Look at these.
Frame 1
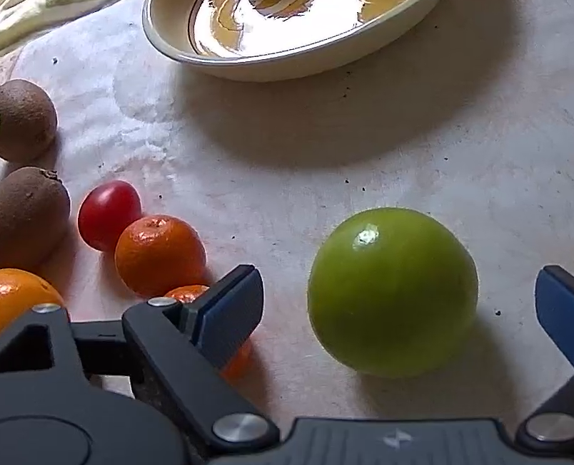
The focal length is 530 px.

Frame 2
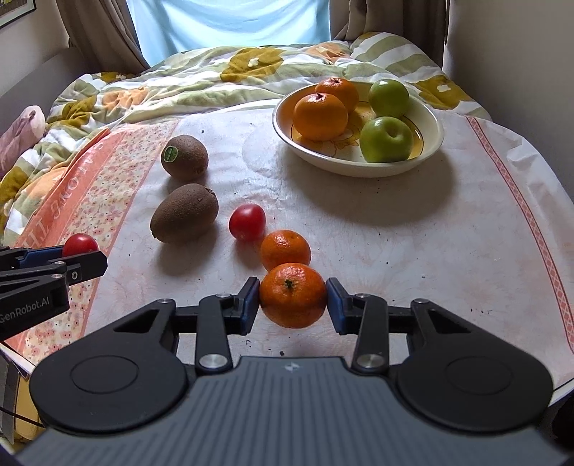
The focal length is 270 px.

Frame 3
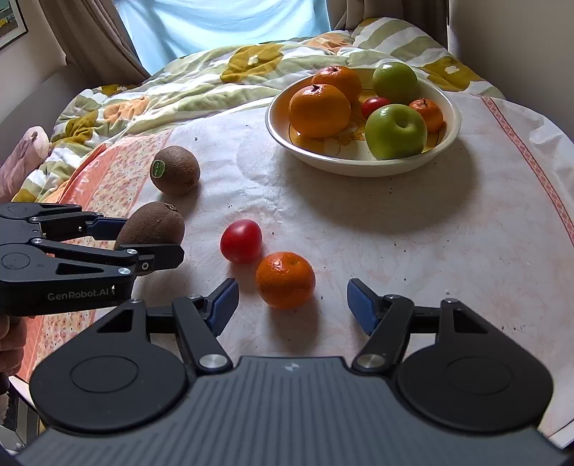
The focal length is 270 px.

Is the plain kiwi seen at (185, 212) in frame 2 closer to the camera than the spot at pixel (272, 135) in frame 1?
Yes.

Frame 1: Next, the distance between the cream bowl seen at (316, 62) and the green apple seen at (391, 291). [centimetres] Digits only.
14.6

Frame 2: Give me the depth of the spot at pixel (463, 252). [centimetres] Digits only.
19.9

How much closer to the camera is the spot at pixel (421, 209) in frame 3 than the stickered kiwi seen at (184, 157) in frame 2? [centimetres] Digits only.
6.6

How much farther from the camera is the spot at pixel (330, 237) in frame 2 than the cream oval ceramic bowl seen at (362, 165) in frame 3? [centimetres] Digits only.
3.5

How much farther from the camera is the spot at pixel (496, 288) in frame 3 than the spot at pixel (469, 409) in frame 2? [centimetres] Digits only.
10.9

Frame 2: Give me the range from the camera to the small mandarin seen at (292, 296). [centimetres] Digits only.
12.0

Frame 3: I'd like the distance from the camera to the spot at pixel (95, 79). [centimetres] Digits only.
114.7

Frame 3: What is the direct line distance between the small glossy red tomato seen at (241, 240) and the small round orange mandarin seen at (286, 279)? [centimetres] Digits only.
4.9

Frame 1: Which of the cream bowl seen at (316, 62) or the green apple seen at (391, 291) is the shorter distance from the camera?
green apple

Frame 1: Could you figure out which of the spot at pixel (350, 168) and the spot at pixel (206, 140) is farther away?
spot at pixel (206, 140)

